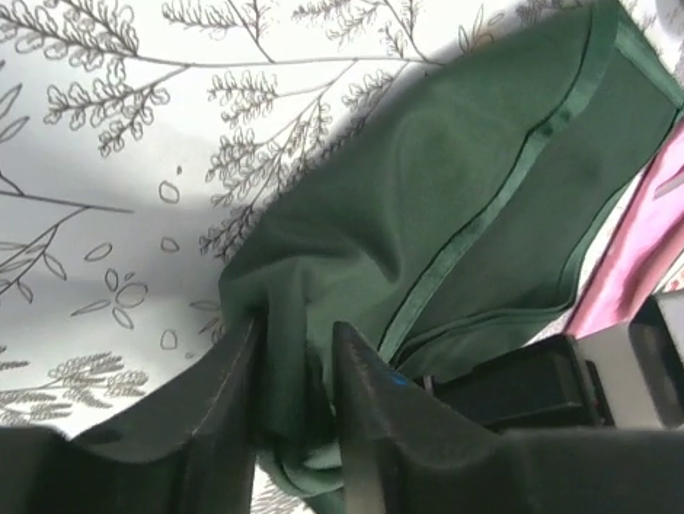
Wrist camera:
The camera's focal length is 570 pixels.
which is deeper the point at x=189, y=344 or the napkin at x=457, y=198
napkin at x=457, y=198
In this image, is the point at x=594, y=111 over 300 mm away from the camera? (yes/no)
no
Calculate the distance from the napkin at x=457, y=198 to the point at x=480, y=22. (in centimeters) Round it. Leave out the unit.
5
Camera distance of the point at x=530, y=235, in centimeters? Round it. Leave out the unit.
28
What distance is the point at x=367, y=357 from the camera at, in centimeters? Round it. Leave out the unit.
11
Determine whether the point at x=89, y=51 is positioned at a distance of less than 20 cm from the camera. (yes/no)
yes
